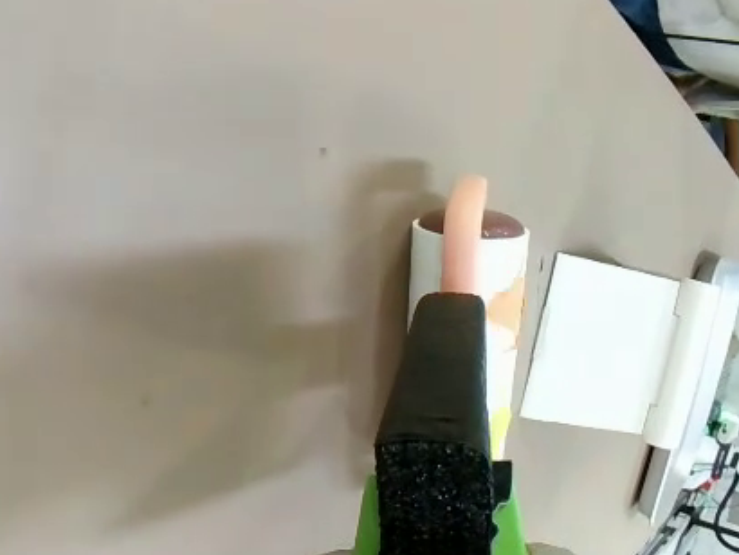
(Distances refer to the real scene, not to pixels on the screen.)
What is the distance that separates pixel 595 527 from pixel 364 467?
18.03 inches

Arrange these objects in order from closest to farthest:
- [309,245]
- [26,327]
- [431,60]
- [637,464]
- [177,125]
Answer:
1. [26,327]
2. [177,125]
3. [309,245]
4. [431,60]
5. [637,464]

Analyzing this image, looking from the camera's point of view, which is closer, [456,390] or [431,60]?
[456,390]

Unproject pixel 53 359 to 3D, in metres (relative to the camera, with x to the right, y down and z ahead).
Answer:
(-0.083, 0.021, 0.157)

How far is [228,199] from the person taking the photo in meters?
0.19

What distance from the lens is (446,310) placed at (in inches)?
6.44

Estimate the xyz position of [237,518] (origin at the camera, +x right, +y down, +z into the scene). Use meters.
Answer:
(-0.048, 0.086, 0.221)

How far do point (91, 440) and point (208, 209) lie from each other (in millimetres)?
74

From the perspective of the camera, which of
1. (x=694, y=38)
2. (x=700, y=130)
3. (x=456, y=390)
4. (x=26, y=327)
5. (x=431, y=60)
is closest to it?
(x=456, y=390)

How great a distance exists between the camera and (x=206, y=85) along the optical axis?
0.577 ft

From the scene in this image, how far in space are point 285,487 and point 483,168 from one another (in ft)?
0.54

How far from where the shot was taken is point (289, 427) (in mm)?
232

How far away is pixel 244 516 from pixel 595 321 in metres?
0.25

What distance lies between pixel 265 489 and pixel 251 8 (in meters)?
0.16

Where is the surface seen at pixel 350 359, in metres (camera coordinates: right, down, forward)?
(-0.007, 0.031, 0.250)

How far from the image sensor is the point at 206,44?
0.564 feet

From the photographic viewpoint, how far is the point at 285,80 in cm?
19.7

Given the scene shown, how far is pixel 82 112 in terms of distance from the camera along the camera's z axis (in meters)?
0.15

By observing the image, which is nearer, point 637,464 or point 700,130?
point 700,130

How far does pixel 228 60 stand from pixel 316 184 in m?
0.06

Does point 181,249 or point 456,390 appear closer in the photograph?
point 456,390

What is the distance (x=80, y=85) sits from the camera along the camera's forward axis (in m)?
0.15

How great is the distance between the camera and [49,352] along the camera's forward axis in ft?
0.51
